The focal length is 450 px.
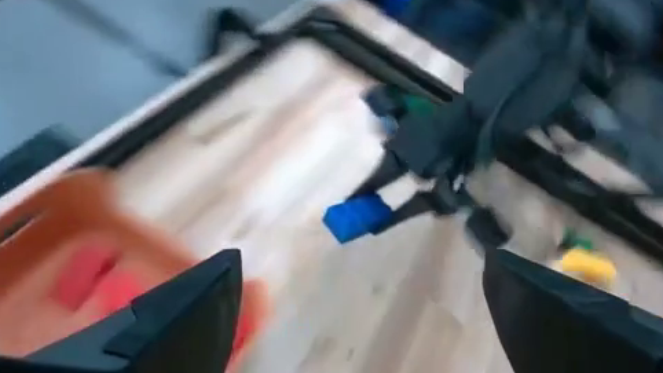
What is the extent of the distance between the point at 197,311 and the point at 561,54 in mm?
310

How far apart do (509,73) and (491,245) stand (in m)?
0.13

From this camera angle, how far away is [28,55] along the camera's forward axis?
1547 millimetres

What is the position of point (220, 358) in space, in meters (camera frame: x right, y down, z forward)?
(-0.023, 0.035, 0.090)

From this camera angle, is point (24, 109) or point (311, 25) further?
point (24, 109)

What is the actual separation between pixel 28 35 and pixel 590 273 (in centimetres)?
189.3

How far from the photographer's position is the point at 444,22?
2.45 metres

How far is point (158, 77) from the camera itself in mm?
1678

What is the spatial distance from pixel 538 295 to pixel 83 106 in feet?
5.55

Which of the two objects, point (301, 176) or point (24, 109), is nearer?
point (301, 176)

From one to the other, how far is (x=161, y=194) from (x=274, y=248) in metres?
0.13

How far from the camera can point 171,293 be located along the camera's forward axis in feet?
0.26

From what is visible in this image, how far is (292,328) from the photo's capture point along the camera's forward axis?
0.42 meters

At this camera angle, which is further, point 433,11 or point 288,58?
point 433,11

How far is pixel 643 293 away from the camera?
608 mm

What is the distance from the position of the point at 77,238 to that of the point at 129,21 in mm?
1695

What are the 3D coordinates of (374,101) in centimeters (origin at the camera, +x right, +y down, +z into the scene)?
(3.9, -7.7, 40.7)

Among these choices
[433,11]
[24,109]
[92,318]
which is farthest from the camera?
[433,11]

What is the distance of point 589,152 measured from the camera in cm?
77.7

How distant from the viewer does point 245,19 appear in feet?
2.04

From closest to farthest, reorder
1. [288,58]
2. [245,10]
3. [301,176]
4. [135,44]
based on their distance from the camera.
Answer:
[301,176], [288,58], [135,44], [245,10]

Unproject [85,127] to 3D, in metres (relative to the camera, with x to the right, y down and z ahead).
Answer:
(-0.813, -0.195, 1.453)

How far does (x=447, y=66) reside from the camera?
2.566 feet
